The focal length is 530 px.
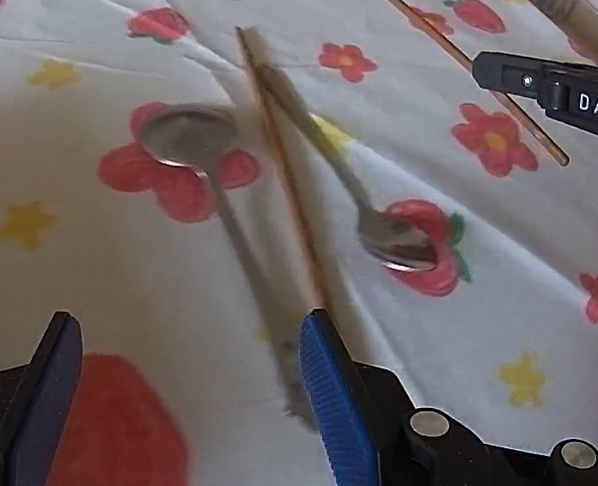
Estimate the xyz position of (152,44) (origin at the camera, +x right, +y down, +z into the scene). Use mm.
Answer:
(-78, -109, 268)

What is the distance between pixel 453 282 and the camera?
0.230 metres

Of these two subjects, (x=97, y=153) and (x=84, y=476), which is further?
(x=97, y=153)

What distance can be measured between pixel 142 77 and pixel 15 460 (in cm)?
22.4

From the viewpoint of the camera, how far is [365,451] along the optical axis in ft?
0.258

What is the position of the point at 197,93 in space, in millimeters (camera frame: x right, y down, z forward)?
(-50, -75, 255)

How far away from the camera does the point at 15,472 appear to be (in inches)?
2.53

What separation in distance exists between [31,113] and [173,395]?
0.151 meters

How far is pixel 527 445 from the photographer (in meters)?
0.197

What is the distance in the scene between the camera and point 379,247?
8.97 inches

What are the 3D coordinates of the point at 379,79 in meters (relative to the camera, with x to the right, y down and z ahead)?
(0.049, -0.092, 0.293)

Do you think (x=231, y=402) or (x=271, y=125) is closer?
(x=231, y=402)

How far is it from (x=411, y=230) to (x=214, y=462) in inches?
5.17

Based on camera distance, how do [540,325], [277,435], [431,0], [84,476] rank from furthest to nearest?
[431,0], [540,325], [277,435], [84,476]

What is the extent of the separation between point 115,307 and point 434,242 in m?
0.142

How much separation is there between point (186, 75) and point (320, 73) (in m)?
0.075

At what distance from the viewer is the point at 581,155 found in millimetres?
306

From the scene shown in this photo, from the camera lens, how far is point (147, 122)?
0.236 metres

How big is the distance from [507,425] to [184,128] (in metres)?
0.196

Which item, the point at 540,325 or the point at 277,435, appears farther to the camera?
the point at 540,325

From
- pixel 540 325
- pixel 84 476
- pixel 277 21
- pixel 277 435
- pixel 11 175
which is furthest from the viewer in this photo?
pixel 277 21

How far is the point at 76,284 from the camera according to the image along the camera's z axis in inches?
7.39

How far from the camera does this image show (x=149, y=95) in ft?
0.807
